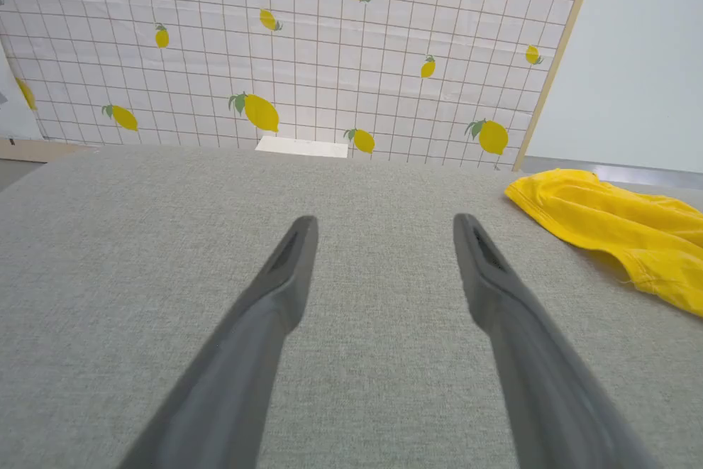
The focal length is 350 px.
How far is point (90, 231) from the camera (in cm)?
24.1
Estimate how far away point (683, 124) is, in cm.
106.4
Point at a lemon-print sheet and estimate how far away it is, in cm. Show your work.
Position in the image: (384, 54)
Endpoints: (10, 64), (550, 64)
Span in pixels = 550 - 10 = 540 px
Real span ≈ 123.5 cm
Depth = focal length * real span / span in pixels = 350 * 123.5 / 540 = 80.0 cm
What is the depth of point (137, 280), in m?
0.207
